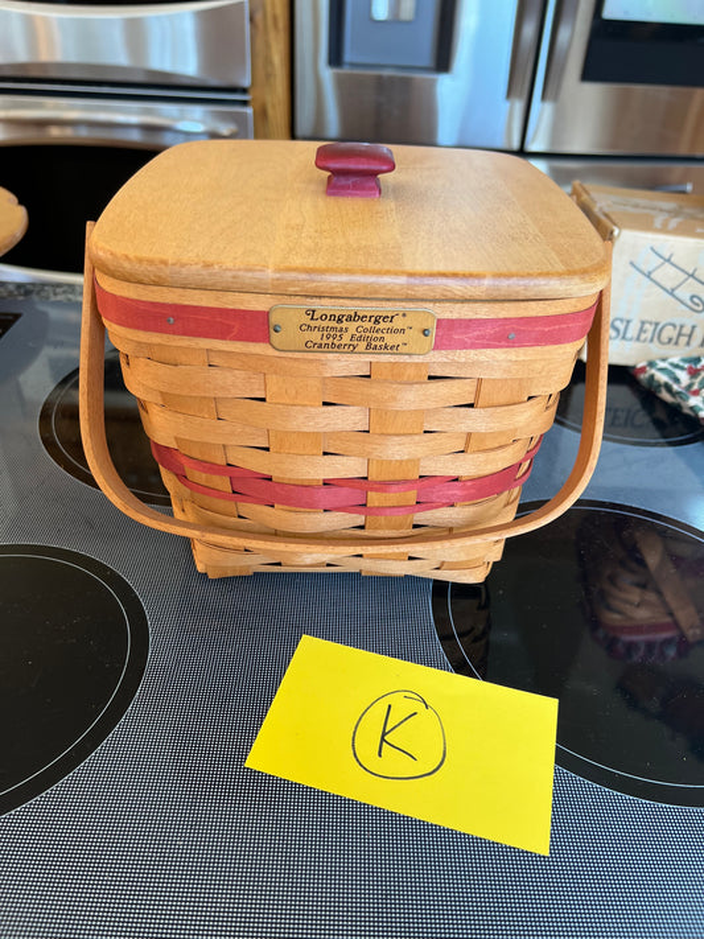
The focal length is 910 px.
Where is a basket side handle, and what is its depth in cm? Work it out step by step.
Position in the image: (301, 543)
Edges: (83, 448), (595, 464)
Size in the image = sqrt((595 - 83)^2 + (464 - 448)^2) = 512 px
Physical size: about 22.3 cm
Depth = focal length * physical size / size in the image = 910 * 22.3 / 512 = 39.6 cm
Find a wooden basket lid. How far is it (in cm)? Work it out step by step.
Position in the image: (346, 239)
Edges: (101, 219), (600, 239)
Size in the image = sqrt((600 - 101)^2 + (239 - 219)^2) = 499 px
Physical size: about 19.6 cm
Depth = focal length * physical size / size in the image = 910 * 19.6 / 499 = 35.7 cm
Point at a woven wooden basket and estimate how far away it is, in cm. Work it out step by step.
Position in the image: (342, 355)
Edges: (85, 336), (604, 371)
Size in the image = sqrt((604 - 85)^2 + (371 - 336)^2) = 520 px
Physical size: about 20.7 cm
Depth = focal length * physical size / size in the image = 910 * 20.7 / 520 = 36.2 cm
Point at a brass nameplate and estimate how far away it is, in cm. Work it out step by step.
Position in the image: (352, 330)
Edges: (270, 328), (433, 333)
Size in the image = sqrt((433 - 270)^2 + (333 - 328)^2) = 163 px
Physical size: about 6.0 cm
Depth = focal length * physical size / size in the image = 910 * 6.0 / 163 = 33.5 cm
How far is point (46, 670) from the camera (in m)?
0.395
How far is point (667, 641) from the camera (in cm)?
42.4
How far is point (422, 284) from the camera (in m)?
0.329
